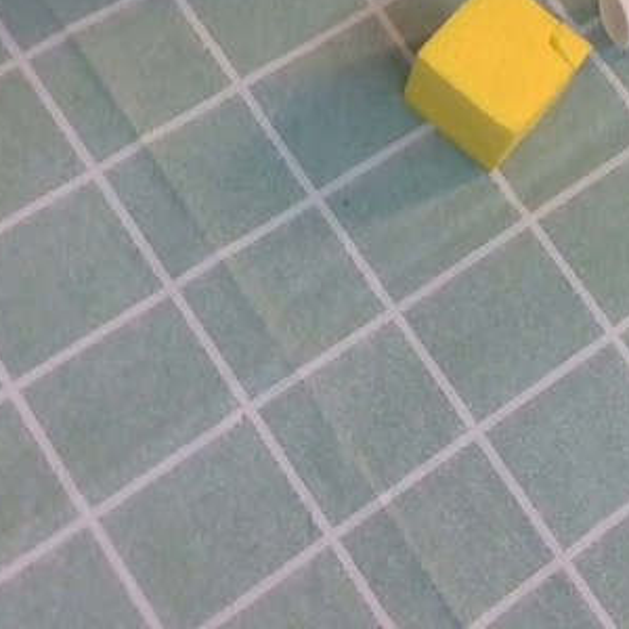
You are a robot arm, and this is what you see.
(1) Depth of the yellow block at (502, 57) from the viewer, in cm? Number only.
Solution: 34.7
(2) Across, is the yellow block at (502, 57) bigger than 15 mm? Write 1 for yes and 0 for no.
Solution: 1
